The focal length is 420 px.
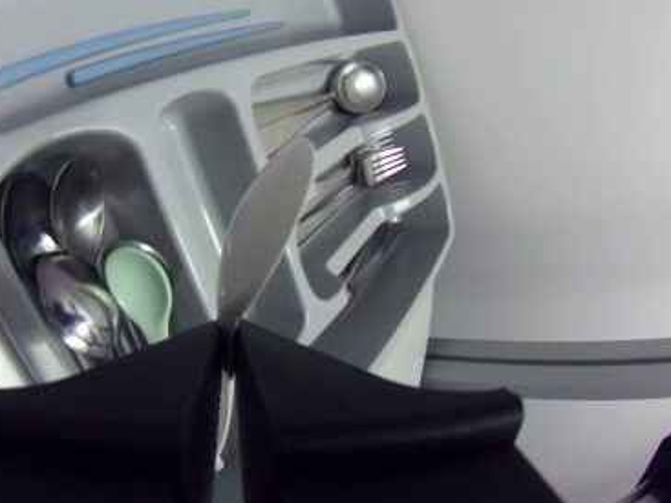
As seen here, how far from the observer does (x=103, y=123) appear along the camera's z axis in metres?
0.12

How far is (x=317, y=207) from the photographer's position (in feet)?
0.94

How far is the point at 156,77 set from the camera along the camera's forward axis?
172 mm

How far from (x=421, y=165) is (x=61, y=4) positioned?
0.31 m

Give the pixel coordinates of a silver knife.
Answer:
(266, 233)

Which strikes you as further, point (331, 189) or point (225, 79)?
point (331, 189)

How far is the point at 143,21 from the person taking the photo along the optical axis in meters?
0.17

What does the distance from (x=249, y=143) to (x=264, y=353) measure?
0.12 metres

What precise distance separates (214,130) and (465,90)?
18.81 inches

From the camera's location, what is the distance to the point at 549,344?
47.3cm

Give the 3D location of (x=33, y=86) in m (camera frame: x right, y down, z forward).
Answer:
(-0.115, -0.065, 0.121)

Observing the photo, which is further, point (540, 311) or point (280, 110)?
point (540, 311)

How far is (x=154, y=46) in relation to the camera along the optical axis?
0.17m

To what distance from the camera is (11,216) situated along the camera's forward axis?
4.10 inches

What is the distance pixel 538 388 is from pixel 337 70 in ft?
1.40

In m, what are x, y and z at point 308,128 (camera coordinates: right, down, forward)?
(-0.017, -0.085, 0.281)

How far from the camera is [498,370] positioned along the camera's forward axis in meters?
0.48

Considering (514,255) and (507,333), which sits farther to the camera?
(507,333)
